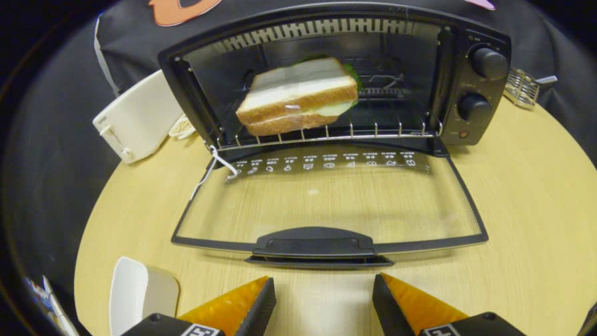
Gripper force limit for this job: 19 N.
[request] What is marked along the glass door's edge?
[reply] A row of small white icons
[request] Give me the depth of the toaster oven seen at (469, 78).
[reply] 5.4 inches
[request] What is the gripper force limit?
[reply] 19 N
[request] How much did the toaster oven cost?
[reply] The photo can't show what it cost.
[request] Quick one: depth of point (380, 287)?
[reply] 4.4 inches
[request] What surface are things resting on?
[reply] They are on a light wood-coloured table with a curved edge.
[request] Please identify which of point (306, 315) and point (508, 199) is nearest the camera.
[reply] Point (306, 315)
